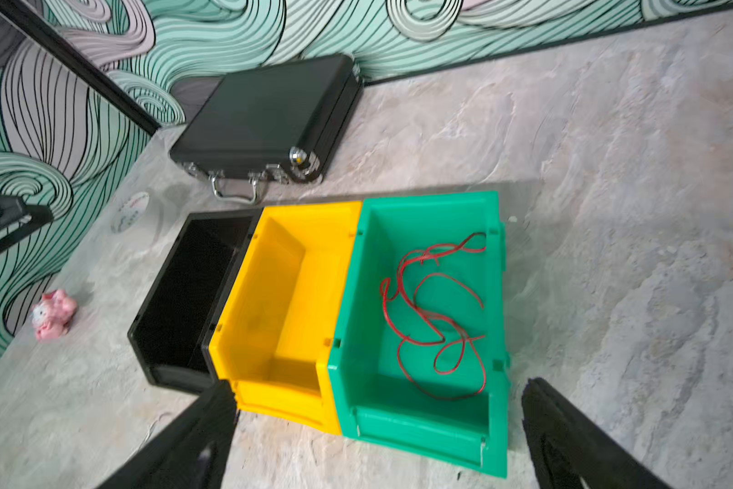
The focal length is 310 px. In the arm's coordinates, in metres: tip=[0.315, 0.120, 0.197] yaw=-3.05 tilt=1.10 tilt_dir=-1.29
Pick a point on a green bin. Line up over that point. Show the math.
Green bin: at (456, 432)
Where the gripper would land: (448, 423)
Error right in the picture ≈ 0.005 m
Error up in the picture ≈ -0.005 m
Picture right, in the arm's axes = (cos(yaw), sin(yaw)) = (cos(-3.05), sin(-3.05)) = (-0.996, -0.091)
Picture up, in the arm's axes = (-sin(yaw), cos(yaw)) = (0.091, -0.996)
Move = error right × picture right + error up × picture up = 0.005 × (-0.996, -0.091) + (-0.005) × (0.091, -0.996) = (-0.005, 0.005) m
Target = tip + move = (0.315, 0.120) + (-0.005, 0.005) = (0.310, 0.125) m
Distance to move = √((-0.005)² + 0.005²) = 0.007 m
Lined up before moving (within 0.02 m)? 0.007 < 0.02, so yes
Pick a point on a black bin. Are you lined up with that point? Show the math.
Black bin: at (180, 312)
Where the gripper would land: (448, 423)
Error right in the picture ≈ -0.298 m
Error up in the picture ≈ 0.110 m
Picture right, in the arm's axes = (cos(yaw), sin(yaw)) = (cos(-3.05), sin(-3.05)) = (-0.996, -0.091)
Picture up, in the arm's axes = (-sin(yaw), cos(yaw)) = (0.091, -0.996)
Move = error right × picture right + error up × picture up = -0.298 × (-0.996, -0.091) + 0.110 × (0.091, -0.996) = (0.307, -0.082) m
Target = tip + move = (0.315, 0.120) + (0.307, -0.082) = (0.622, 0.038) m
Distance to move = √(0.307² + (-0.082)²) = 0.318 m
Lined up (within 0.02 m)? 0.318 ≥ 0.02, so no
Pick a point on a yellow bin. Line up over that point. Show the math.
Yellow bin: at (271, 342)
Where the gripper would land: (448, 423)
Error right in the picture ≈ -0.181 m
Error up in the picture ≈ 0.073 m
Picture right, in the arm's axes = (cos(yaw), sin(yaw)) = (cos(-3.05), sin(-3.05)) = (-0.996, -0.091)
Picture up, in the arm's axes = (-sin(yaw), cos(yaw)) = (0.091, -0.996)
Move = error right × picture right + error up × picture up = -0.181 × (-0.996, -0.091) + 0.073 × (0.091, -0.996) = (0.187, -0.056) m
Target = tip + move = (0.315, 0.120) + (0.187, -0.056) = (0.502, 0.064) m
Distance to move = √(0.187² + (-0.056)²) = 0.195 m
Lined up before moving (within 0.02 m)? 0.195 ≥ 0.02, so no
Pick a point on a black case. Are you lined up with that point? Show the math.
Black case: at (265, 129)
Where the gripper would land: (448, 423)
Error right in the picture ≈ -0.214 m
Error up in the picture ≈ 0.342 m
Picture right, in the arm's axes = (cos(yaw), sin(yaw)) = (cos(-3.05), sin(-3.05)) = (-0.996, -0.091)
Picture up, in the arm's axes = (-sin(yaw), cos(yaw)) = (0.091, -0.996)
Move = error right × picture right + error up × picture up = -0.214 × (-0.996, -0.091) + 0.342 × (0.091, -0.996) = (0.244, -0.321) m
Target = tip + move = (0.315, 0.120) + (0.244, -0.321) = (0.559, -0.201) m
Distance to move = √(0.244² + (-0.321)²) = 0.403 m
Lined up (within 0.02 m)? 0.403 ≥ 0.02, so no
